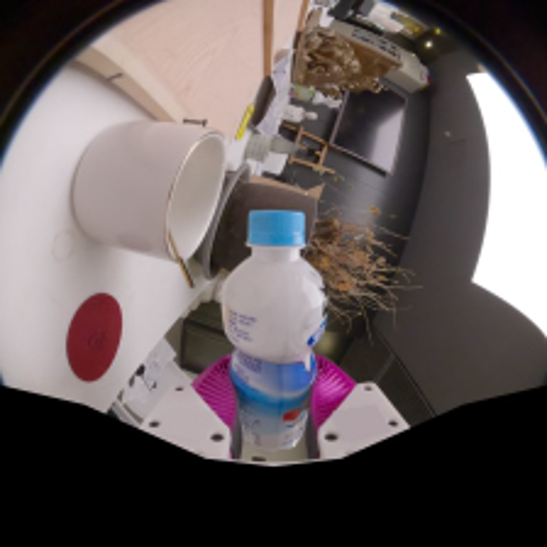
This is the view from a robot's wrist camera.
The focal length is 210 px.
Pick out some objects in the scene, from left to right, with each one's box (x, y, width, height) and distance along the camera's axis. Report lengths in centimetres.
- white pot: [73, 122, 152, 139], 7.7 cm
- black television: [330, 88, 78, 85], 204.6 cm

